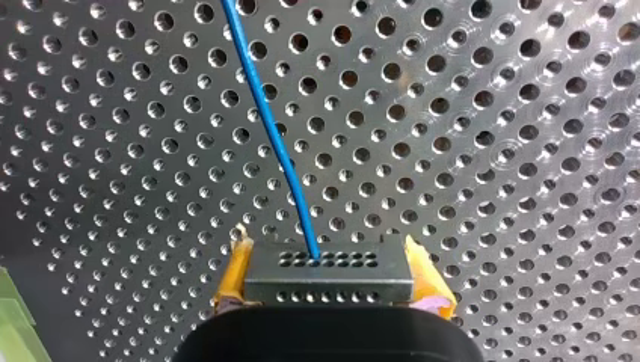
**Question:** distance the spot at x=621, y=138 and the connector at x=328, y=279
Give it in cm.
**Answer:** Estimated: 18.5 centimeters.

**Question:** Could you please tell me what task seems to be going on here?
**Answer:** Inserting or removing a blue cable

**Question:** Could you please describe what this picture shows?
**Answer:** A grey metal block with rows of holes sits between yellowish gripper fingers, with a blue cable at one of its holes, above a shiny perforated metal surface.

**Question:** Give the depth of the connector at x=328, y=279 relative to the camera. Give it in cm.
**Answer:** Maybe 10.6 centimeters.

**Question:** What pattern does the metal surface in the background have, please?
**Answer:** Rows of round holes

